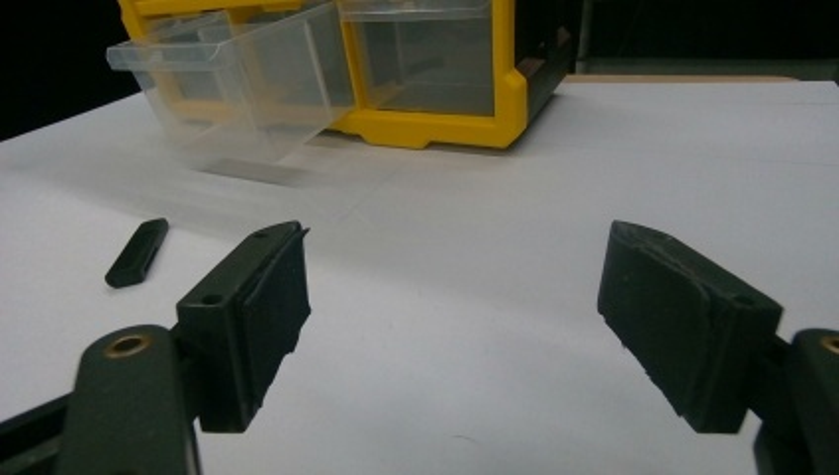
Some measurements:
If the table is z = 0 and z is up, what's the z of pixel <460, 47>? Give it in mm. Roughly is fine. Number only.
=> 74
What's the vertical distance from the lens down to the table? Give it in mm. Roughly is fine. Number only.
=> 140
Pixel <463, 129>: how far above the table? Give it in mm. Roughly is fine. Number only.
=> 22
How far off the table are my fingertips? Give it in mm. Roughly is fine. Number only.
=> 69
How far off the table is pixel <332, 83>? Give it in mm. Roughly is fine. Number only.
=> 54
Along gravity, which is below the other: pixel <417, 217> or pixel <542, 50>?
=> pixel <417, 217>
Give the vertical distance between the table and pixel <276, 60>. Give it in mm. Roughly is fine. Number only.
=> 83
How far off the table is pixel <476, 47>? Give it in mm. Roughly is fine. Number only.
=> 74
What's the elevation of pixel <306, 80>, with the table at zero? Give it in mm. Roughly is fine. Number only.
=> 64
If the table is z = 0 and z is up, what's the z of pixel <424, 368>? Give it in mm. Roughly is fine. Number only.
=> 0
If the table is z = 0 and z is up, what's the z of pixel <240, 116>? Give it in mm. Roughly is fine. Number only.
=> 57
